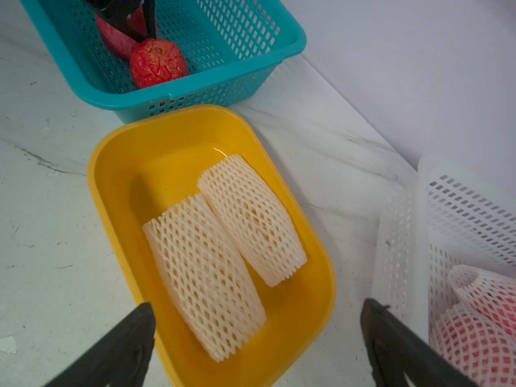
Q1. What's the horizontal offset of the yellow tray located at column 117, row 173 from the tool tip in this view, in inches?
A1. Approximately 5.6 inches to the left.

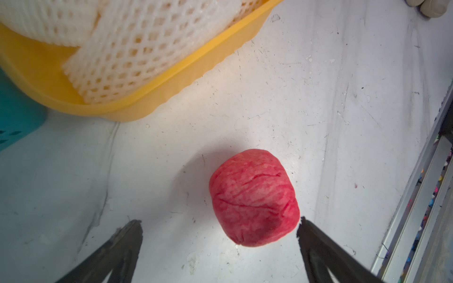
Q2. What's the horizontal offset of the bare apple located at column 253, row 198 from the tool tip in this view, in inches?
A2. Approximately 0.8 inches to the right.

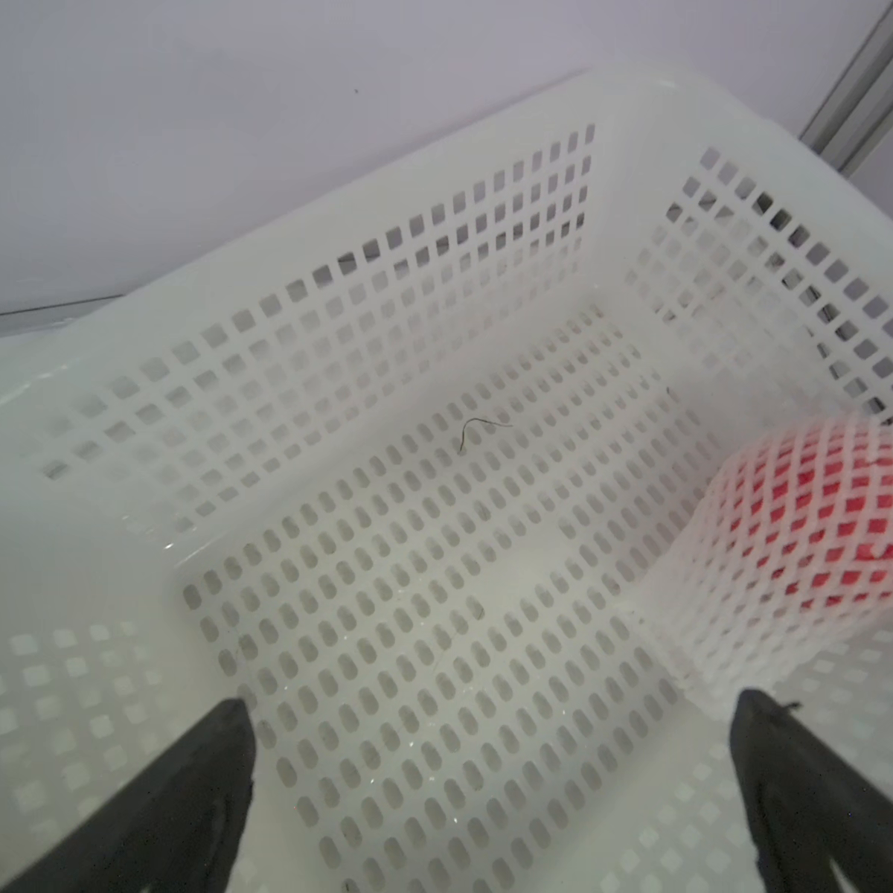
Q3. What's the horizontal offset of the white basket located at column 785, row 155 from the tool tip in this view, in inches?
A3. Approximately 4.9 inches to the right.

